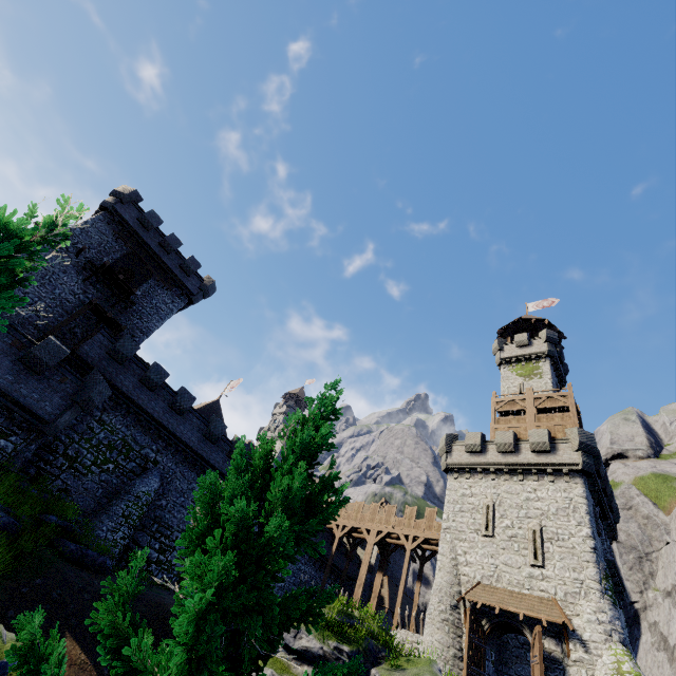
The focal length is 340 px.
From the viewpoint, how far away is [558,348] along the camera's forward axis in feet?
128

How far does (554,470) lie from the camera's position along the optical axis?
2480 cm

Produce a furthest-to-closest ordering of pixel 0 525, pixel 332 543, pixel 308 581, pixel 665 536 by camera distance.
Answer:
pixel 665 536 > pixel 332 543 > pixel 308 581 > pixel 0 525

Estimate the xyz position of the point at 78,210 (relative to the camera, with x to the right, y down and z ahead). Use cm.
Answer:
(-456, -224, 595)

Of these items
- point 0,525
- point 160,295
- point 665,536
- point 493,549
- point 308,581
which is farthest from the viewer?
point 665,536

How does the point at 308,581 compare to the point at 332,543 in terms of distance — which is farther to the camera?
the point at 332,543

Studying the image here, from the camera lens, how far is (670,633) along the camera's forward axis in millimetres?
35625

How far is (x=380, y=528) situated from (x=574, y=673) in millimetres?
17182

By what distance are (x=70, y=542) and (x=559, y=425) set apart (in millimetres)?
33188

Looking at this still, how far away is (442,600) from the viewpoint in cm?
2231

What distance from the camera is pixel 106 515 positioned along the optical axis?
2217 centimetres

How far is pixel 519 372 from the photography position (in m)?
37.2

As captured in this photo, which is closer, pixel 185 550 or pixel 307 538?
pixel 185 550

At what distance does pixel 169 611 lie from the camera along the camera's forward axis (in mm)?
16594

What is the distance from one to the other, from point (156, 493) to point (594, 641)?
2837cm

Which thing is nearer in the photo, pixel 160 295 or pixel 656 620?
pixel 160 295

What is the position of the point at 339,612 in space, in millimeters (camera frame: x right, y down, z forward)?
(70, 12170, 15008)

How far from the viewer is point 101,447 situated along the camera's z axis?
23.4 meters

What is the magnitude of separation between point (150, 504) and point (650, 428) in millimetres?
95164

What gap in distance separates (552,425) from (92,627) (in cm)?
3138

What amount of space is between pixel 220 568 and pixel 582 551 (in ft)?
84.3

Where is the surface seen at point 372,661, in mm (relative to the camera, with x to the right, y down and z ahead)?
(1363, 12856, 13422)

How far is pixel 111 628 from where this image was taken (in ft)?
14.7
